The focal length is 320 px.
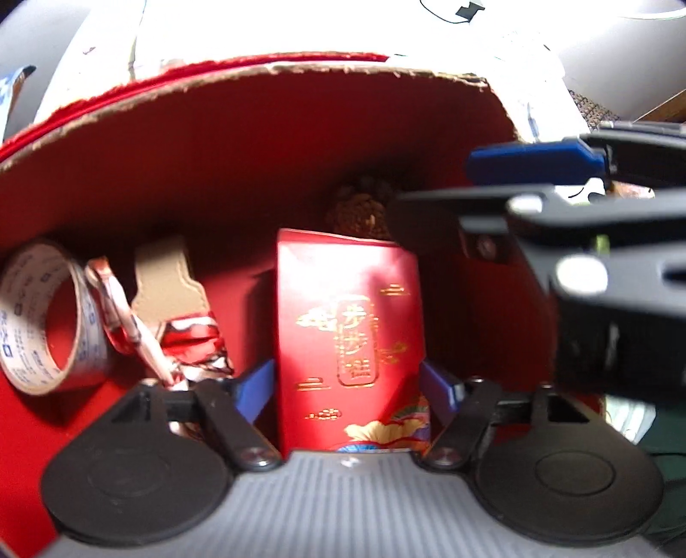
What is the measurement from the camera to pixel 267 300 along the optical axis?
18.3cm

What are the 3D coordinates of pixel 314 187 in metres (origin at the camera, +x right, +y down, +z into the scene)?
(-0.020, -0.055, 0.173)

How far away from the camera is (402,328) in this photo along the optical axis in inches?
5.88

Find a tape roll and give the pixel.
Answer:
(43,318)

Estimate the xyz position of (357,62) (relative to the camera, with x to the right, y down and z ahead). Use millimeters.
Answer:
(2, -77, 90)

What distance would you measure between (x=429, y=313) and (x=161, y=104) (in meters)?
0.19

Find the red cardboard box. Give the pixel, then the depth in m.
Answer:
[240,142], 0.111 m

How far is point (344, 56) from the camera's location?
0.290 ft

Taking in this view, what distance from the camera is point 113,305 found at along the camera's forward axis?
11.5 cm

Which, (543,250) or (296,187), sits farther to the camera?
(296,187)

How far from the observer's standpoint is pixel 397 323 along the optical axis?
0.15m

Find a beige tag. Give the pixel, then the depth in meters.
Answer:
(167, 279), 0.140 meters

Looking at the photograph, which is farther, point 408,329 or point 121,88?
point 408,329

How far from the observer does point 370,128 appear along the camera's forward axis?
0.13 meters

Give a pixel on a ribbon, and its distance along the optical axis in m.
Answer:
(129, 313), 0.119 m

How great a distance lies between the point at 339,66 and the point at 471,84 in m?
0.06

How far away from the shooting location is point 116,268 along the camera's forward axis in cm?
14.8

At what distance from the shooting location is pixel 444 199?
0.09 metres

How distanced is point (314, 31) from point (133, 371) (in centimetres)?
30.6

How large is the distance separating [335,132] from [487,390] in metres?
0.12

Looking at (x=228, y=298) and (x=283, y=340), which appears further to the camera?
(x=228, y=298)

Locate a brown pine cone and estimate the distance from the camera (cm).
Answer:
(360, 210), 18.0 cm
